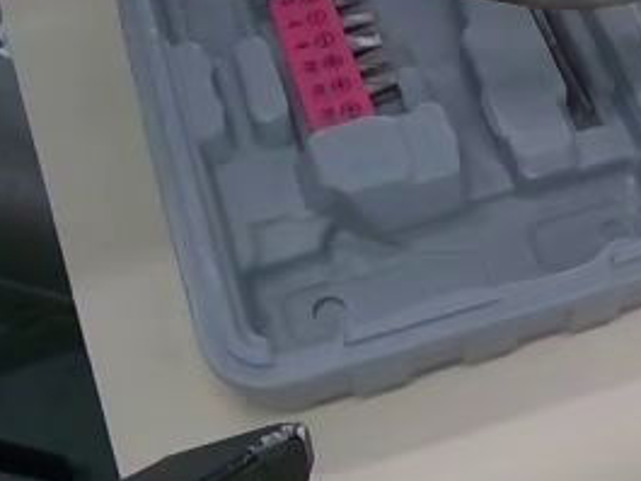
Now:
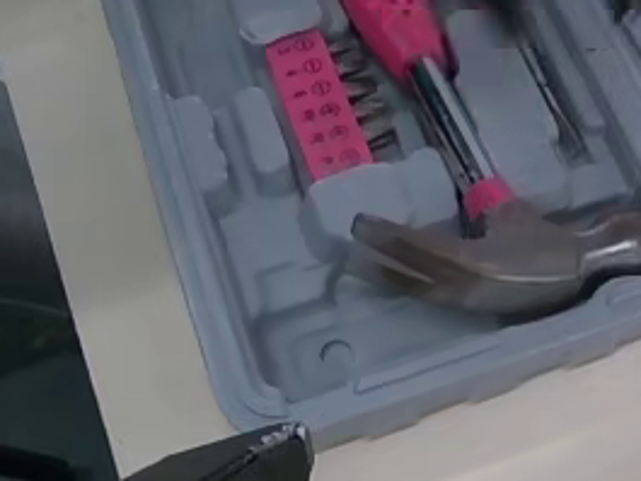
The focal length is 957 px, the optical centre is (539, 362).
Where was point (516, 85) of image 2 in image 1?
[525, 44]
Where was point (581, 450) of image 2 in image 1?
[581, 418]
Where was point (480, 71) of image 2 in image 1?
[488, 29]
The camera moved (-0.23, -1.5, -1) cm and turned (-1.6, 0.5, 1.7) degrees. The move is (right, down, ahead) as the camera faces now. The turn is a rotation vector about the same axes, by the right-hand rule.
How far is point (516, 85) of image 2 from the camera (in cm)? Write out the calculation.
Same point in image 1: (525, 44)
Lens distortion: small
With the camera's turn undone = (525, 44) rotated by (1.6, -0.5, -1.7) degrees = (507, 15)
Shift in y = 15 − 85 = -70 px
Pixels from centre = 15 − 362 = -347 px
Depth = (focal length × move down − pixels from centre × move ahead) ÷ shift = (957 × (-1.5) − (-347) × (-1)) ÷ (-70) = (-1435.5 − 347) ÷ (-70) = -1782.5 ÷ (-70) = 25.5 cm
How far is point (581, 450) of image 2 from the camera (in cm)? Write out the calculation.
Same point in image 1: (581, 418)
Lens distortion: small
With the camera's turn undone = (581, 418) rotated by (1.6, -0.5, -1.7) degrees = (574, 390)
Shift in y = 390 − 450 = -60 px
Pixels from centre = 390 − 362 = 28 px
Depth = (focal length × move down − pixels from centre × move ahead) ÷ shift = (957 × (-1.5) − 28 × (-1)) ÷ (-60) = (-1435.5 − (-28)) ÷ (-60) = -1407.5 ÷ (-60) = 23.5 cm
